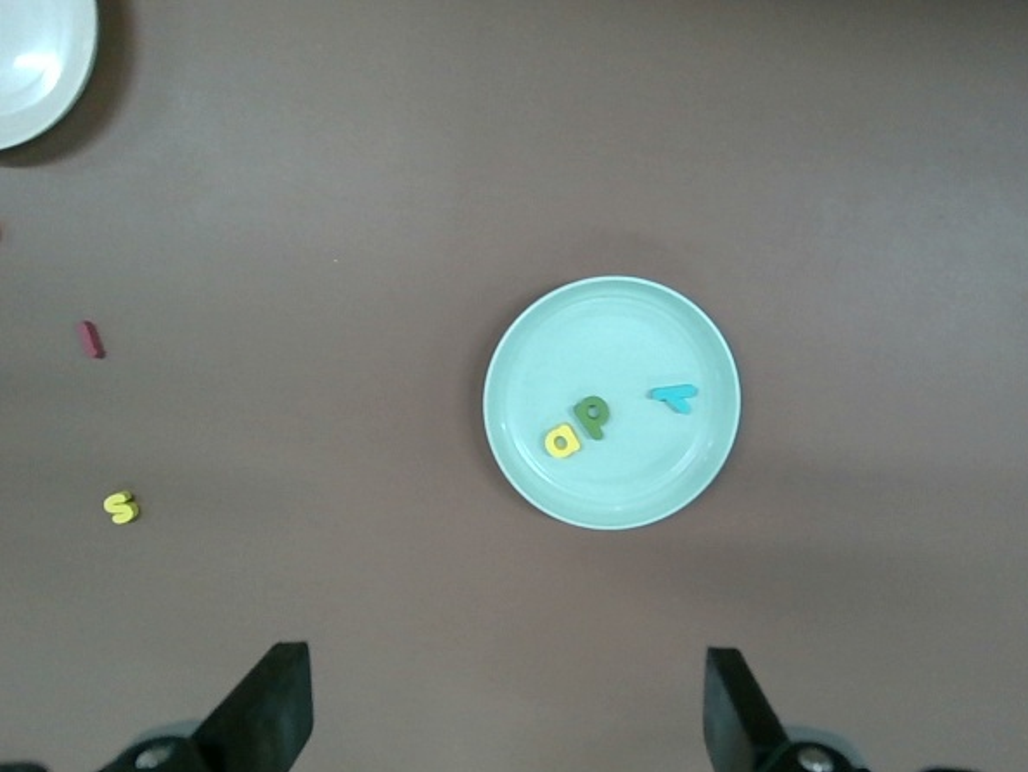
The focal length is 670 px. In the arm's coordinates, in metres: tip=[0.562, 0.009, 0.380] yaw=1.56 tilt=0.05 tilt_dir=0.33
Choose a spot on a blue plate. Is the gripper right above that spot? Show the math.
Blue plate: pixel (613, 463)
Spot straight below the gripper: (531, 415)
Gap right in the image ≈ 0.065 m
Gap up in the image ≈ -0.040 m
Image right, in the arm's axes = (cos(yaw), sin(yaw)) = (cos(1.56), sin(1.56)) = (0.011, 1.000)
Image up, in the arm's axes = (-sin(yaw), cos(yaw)) = (-1.000, 0.011)
Move = gap right * image right + gap up * image up = 0.065 * (0.011, 1.000) + (-0.040) * (-1.000, 0.011) = (0.041, 0.065) m
Goal = tip + move = (0.562, 0.009) + (0.041, 0.065) = (0.603, 0.074) m
Distance to move = sqrt(0.041^2 + 0.065^2) = 0.077 m
Lined up (within 0.02 m)? 0.077 >= 0.02, so no
